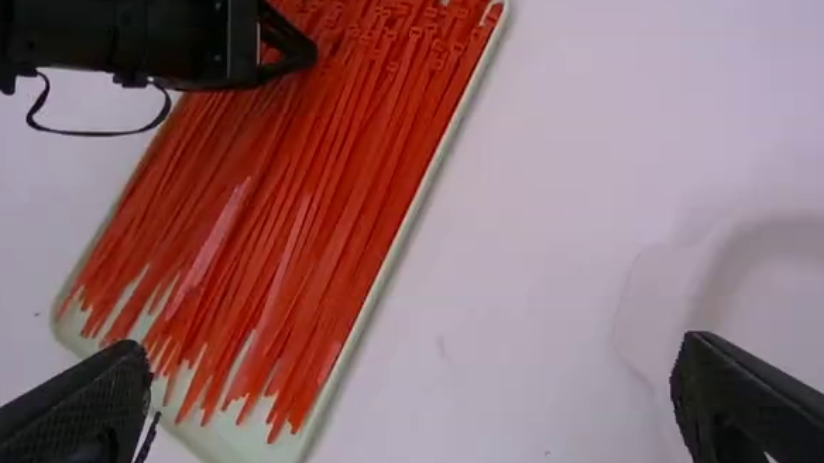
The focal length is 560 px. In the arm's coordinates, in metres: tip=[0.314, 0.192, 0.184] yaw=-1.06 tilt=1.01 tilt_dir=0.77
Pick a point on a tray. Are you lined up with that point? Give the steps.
Tray: pixel (233, 451)
Where the gripper would land, going straight down: (582, 434)
Offset right in the image ≈ -0.205 m
Offset up in the image ≈ -0.006 m
Image right, in the arm's axes = (cos(yaw), sin(yaw)) = (cos(-1.06), sin(-1.06)) = (0.489, -0.872)
Image up, in the arm's axes = (-sin(yaw), cos(yaw)) = (0.872, 0.489)
Move = offset right * image right + offset up * image up = -0.205 * (0.489, -0.872) + (-0.006) * (0.872, 0.489) = (-0.105, 0.176) m
Goal = tip + move = (0.314, 0.192) + (-0.105, 0.176) = (0.209, 0.368) m
Length of the move = sqrt((-0.105)^2 + 0.176^2) = 0.205 m
Lined up (within 0.02 m)? 0.205 >= 0.02, so no
